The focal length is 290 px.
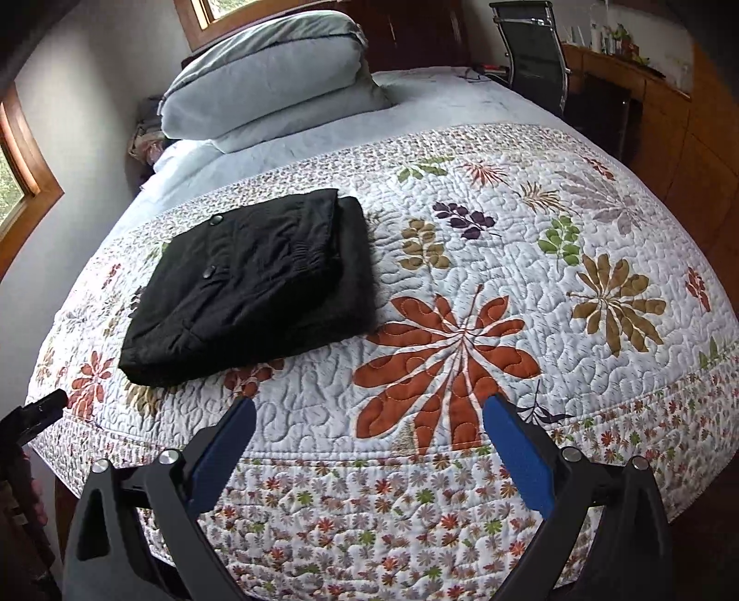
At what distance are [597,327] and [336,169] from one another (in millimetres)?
570

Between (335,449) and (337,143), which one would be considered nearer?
(335,449)

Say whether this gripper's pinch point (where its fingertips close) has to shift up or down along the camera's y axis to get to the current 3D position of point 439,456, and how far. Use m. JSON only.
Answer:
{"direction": "down", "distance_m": 0.079}

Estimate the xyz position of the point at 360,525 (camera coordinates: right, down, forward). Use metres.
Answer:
(-0.009, 0.172, 0.185)

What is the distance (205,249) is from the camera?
32.2 centimetres

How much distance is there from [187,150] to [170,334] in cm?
115.9

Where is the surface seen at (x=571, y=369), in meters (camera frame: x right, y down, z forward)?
(0.184, 0.051, 0.209)

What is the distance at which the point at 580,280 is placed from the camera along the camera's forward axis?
0.261 meters

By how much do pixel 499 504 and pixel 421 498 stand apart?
0.064 meters

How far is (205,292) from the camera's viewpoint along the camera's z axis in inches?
11.31

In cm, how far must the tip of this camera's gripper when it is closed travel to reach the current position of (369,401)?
12.1

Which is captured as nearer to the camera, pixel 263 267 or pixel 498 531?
pixel 498 531

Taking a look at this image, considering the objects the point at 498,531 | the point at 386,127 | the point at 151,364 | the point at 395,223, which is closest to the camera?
the point at 498,531

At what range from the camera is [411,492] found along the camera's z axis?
19.2 centimetres

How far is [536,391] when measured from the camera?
21.1 centimetres

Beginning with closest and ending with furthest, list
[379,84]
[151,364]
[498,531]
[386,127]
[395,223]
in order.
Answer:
[498,531] < [151,364] < [395,223] < [386,127] < [379,84]

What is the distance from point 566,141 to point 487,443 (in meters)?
0.705

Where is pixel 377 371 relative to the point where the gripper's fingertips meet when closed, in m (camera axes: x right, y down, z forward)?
(0.005, 0.016, 0.129)

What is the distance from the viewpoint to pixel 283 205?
32.8 cm

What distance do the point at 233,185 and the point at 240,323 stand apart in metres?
0.621

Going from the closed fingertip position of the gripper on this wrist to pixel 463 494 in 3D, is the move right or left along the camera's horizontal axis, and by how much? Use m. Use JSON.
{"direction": "right", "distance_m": 0.072}

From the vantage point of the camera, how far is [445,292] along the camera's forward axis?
296 millimetres

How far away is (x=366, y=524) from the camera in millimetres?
184

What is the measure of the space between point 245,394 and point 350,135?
72.3 centimetres

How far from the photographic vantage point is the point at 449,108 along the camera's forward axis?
2.211 ft

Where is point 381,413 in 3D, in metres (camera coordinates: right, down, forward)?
(0.009, 0.086, 0.236)

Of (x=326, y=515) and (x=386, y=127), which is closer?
(x=326, y=515)
